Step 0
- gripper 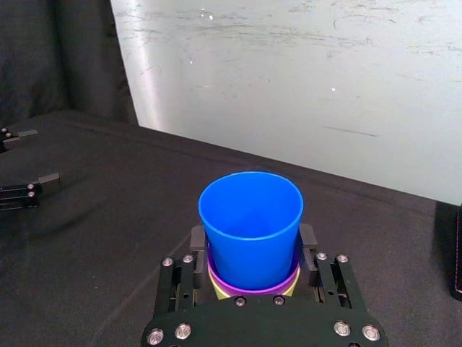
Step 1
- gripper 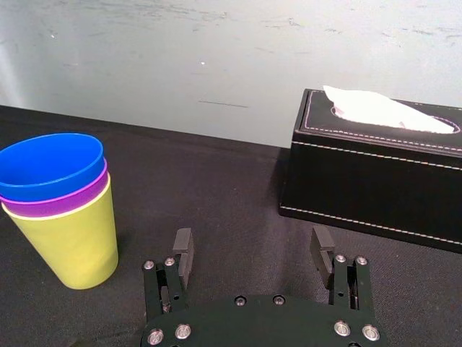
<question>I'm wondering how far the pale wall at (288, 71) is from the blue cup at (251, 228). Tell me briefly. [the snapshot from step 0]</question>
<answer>That's roughly 53 centimetres.</answer>
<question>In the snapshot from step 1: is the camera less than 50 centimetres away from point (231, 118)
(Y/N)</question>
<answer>N</answer>
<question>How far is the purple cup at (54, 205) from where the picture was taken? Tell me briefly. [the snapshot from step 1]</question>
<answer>16 centimetres.</answer>
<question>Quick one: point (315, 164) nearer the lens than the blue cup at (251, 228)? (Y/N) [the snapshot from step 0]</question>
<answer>N</answer>
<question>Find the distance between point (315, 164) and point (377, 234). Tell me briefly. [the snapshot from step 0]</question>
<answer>roughly 43 centimetres</answer>
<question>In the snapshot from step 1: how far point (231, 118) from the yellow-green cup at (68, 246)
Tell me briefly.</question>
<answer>Around 56 centimetres.</answer>
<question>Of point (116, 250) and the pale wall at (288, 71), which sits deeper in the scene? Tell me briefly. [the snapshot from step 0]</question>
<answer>The more distant is the pale wall at (288, 71).</answer>
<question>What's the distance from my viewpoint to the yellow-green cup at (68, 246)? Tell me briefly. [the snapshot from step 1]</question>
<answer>That's 18 centimetres.</answer>
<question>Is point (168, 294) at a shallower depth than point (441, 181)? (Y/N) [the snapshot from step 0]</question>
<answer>Y</answer>
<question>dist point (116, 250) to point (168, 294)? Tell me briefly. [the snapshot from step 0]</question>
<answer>Straight line: 21 centimetres.</answer>
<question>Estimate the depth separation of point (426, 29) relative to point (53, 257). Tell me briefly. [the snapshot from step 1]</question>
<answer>Roughly 31 centimetres.</answer>
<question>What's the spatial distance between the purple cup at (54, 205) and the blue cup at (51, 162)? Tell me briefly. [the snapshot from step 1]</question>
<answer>Roughly 6 centimetres.</answer>
